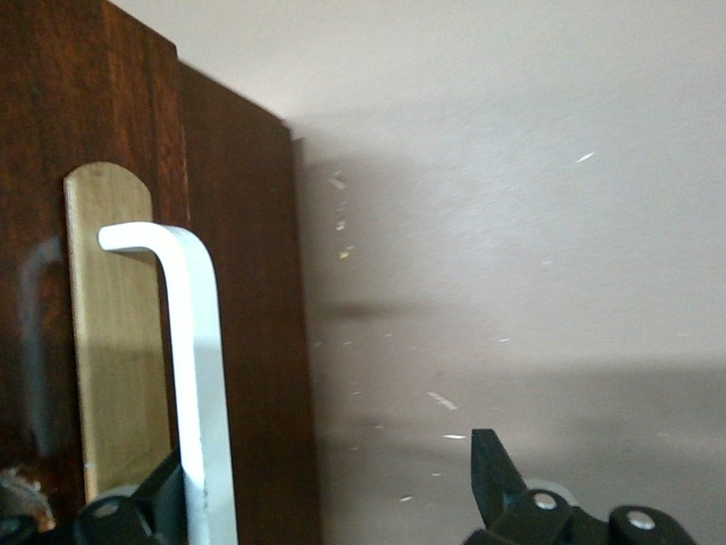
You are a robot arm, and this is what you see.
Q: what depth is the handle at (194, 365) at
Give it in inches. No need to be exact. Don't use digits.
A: five inches
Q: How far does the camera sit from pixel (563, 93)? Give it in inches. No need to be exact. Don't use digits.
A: nine inches
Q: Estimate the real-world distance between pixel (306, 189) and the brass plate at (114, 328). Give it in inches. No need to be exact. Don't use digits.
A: seven inches
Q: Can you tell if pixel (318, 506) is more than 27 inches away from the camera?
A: no
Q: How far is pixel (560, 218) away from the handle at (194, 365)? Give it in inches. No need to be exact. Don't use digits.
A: seven inches
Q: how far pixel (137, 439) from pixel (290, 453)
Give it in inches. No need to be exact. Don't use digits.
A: six inches
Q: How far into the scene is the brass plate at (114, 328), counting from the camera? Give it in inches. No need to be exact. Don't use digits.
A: five inches
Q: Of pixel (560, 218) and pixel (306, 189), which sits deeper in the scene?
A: pixel (306, 189)
